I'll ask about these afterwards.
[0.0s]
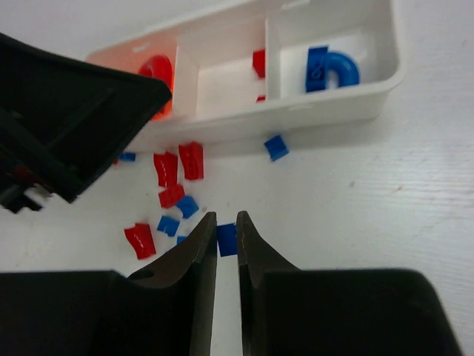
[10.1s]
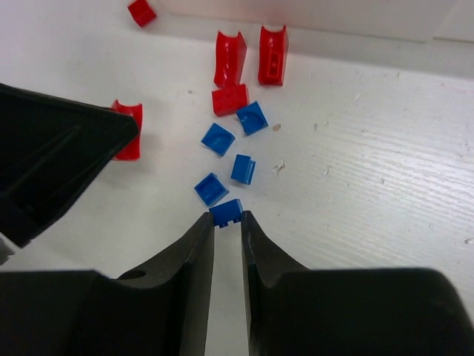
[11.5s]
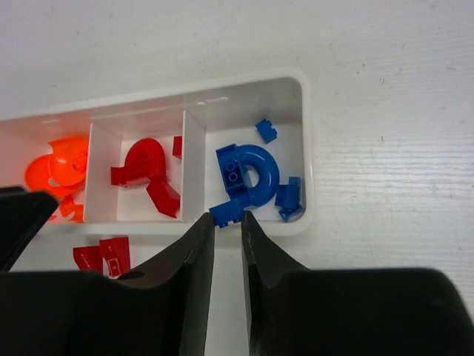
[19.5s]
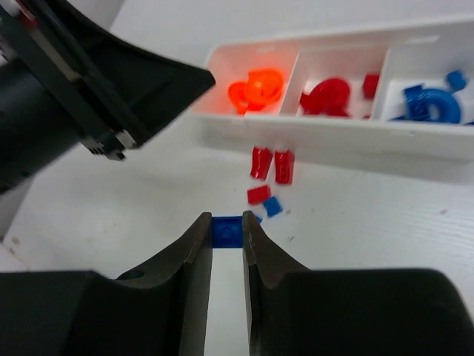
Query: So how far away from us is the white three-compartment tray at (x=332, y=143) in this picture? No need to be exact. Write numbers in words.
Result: Two hundred seventy-eight millimetres
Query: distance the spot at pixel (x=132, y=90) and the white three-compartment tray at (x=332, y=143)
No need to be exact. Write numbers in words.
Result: One hundred eighty-four millimetres
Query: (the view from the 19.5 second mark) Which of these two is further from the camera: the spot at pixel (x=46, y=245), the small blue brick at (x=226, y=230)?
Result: The spot at pixel (x=46, y=245)
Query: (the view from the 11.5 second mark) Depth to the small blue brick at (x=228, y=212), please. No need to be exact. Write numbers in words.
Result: One hundred fifty-two millimetres
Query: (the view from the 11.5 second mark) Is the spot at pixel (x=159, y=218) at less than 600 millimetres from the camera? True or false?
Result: True
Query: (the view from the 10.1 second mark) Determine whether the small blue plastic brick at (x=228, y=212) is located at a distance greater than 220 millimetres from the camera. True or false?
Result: False
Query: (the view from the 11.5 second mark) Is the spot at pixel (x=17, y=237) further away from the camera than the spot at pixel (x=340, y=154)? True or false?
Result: False
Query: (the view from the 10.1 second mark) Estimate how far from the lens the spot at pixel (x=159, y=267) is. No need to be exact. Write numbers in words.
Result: Eighty millimetres
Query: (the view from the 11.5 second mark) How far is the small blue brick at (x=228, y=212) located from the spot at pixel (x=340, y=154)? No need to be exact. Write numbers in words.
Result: One hundred nine millimetres
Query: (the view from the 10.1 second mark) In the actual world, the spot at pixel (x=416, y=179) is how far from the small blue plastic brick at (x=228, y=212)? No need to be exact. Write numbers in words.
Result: One hundred nine millimetres
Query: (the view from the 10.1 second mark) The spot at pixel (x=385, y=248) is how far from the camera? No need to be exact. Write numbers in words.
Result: One hundred sixty-five millimetres
